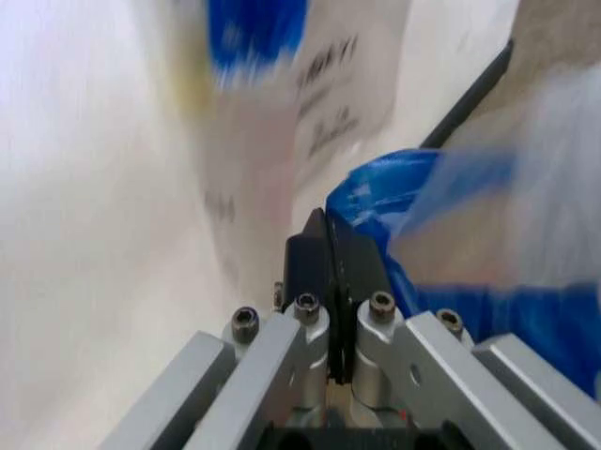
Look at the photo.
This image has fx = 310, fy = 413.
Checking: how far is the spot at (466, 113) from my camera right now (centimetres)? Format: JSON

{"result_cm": 57.8}

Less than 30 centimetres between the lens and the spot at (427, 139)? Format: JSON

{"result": false}

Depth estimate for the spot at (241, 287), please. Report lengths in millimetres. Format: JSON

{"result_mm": 387}

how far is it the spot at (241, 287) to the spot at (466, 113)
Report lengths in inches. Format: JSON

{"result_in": 19.3}

